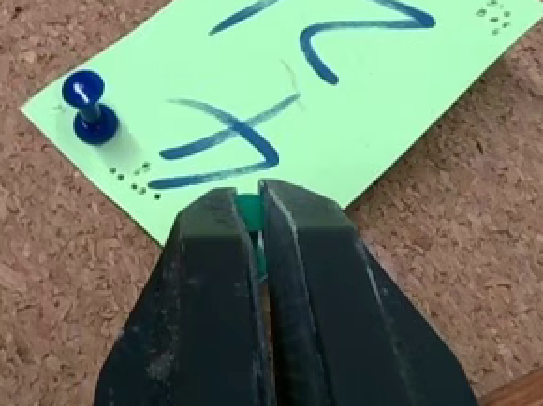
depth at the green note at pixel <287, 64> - 5 inches
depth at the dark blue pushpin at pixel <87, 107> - 5 inches
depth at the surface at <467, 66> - 5 inches
